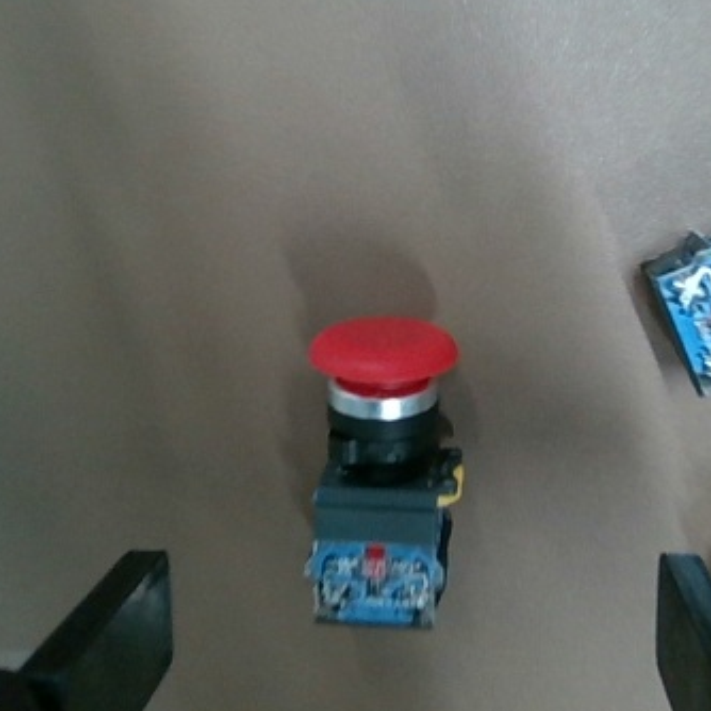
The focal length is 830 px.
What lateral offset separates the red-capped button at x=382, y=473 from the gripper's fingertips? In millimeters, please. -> 12 millimeters left
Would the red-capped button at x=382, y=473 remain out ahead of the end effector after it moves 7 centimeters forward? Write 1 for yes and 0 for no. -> 0
